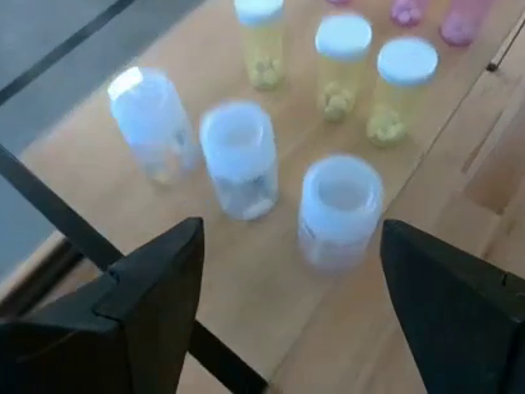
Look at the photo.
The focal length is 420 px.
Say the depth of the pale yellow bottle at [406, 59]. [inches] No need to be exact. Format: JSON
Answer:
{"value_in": 8}
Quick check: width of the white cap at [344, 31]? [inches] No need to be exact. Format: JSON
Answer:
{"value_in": 1}
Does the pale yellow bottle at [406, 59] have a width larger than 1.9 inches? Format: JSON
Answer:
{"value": false}
